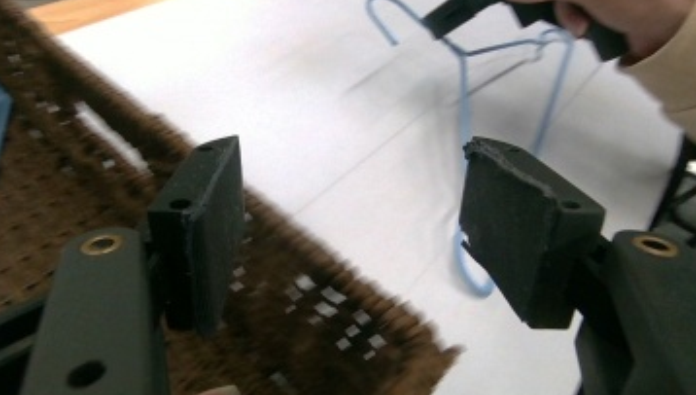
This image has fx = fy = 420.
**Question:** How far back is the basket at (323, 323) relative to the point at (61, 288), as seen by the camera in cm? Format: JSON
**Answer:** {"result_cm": 9.3}

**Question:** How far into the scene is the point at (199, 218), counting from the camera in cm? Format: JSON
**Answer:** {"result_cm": 7.6}

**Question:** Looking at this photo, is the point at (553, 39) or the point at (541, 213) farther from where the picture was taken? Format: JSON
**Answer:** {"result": "point at (553, 39)"}

